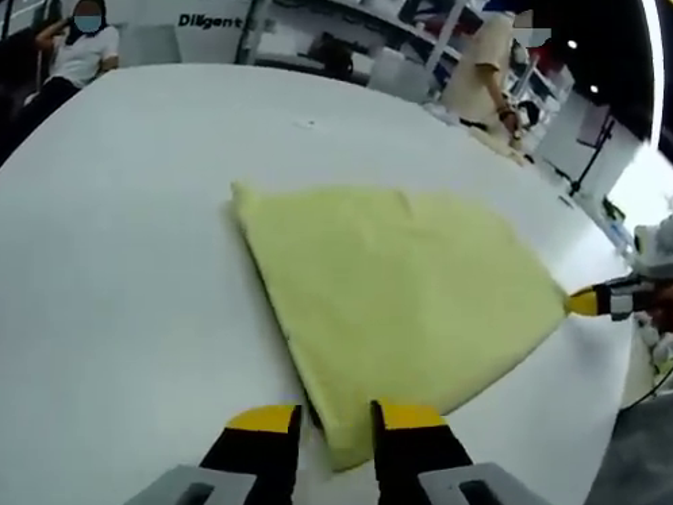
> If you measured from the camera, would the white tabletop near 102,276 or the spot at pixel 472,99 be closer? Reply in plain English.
Depth-wise, of the white tabletop near 102,276 and the spot at pixel 472,99, the nearer is the white tabletop near 102,276.
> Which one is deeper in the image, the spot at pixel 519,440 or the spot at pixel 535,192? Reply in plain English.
Seen from the camera, of the spot at pixel 535,192 and the spot at pixel 519,440 the further one is the spot at pixel 535,192.
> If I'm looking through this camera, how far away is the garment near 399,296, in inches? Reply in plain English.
The garment near 399,296 appears at a camera distance of 7.6 inches.
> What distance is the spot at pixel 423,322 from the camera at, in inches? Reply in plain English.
Along the camera's viewing axis, the spot at pixel 423,322 is 7.2 inches out.
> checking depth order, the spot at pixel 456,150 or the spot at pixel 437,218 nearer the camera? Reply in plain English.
For the spot at pixel 456,150 versus the spot at pixel 437,218, closer to the camera is the spot at pixel 437,218.
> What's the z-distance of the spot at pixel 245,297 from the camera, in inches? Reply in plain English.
Measured from the camera, the spot at pixel 245,297 is 6.5 inches away.
